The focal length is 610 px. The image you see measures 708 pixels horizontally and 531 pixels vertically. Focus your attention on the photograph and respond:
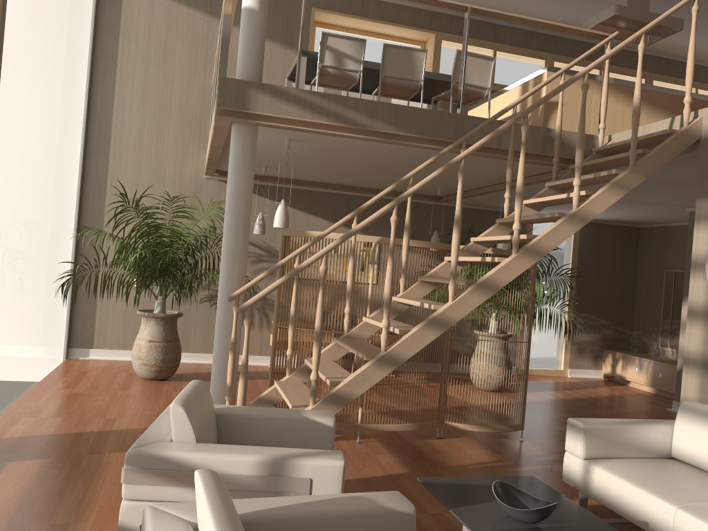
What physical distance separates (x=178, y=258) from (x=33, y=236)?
1.52 m

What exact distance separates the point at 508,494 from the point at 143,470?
1.66 meters

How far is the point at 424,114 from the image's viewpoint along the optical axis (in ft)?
16.2

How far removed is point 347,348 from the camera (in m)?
4.22

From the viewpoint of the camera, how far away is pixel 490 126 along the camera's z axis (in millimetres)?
5073

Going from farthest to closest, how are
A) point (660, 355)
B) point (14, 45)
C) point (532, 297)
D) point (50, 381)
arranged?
1. point (660, 355)
2. point (50, 381)
3. point (532, 297)
4. point (14, 45)

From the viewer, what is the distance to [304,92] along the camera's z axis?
4.67 meters

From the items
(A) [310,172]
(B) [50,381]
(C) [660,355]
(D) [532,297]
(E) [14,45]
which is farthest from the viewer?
(C) [660,355]

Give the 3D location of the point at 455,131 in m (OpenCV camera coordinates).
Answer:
(0.82, -1.09, 4.99)

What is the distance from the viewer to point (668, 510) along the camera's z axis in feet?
9.60

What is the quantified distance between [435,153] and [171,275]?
309 centimetres

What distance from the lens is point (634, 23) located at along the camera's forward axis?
6.87 meters

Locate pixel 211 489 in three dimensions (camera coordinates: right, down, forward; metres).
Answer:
(-0.39, 0.61, 1.68)

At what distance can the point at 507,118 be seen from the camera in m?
7.08

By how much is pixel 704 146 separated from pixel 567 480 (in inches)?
98.3

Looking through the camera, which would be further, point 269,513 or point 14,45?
point 14,45

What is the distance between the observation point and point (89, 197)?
7508mm

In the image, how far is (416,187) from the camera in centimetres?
379

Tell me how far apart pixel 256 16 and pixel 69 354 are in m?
4.91

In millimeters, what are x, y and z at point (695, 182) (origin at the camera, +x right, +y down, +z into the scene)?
(3098, -749, 5557)

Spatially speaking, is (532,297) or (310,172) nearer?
(532,297)

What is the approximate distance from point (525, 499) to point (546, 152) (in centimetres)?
322

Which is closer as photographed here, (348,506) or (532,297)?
(348,506)
